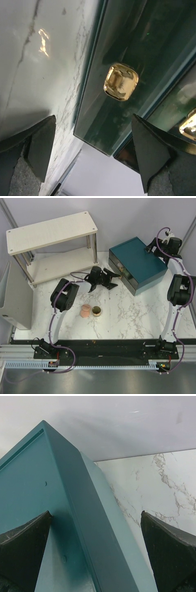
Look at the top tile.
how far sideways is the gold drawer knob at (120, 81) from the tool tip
2.6 centimeters to the right, approximately.
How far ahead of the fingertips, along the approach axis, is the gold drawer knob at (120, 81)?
I'd say 2.7 centimeters.
